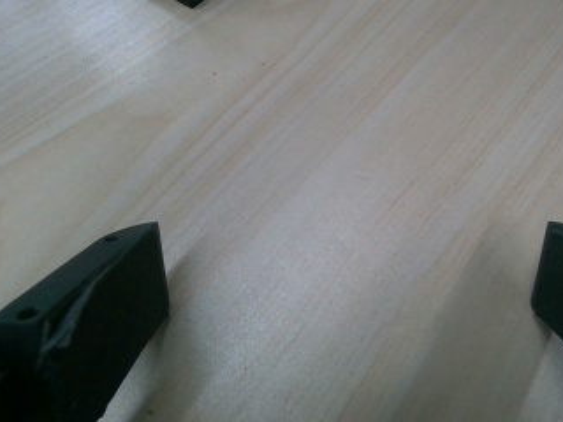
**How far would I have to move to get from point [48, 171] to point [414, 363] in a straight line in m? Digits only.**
0.138

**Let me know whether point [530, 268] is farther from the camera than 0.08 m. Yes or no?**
yes

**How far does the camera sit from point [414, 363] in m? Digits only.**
0.102

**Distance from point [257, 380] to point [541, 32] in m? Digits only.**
0.186

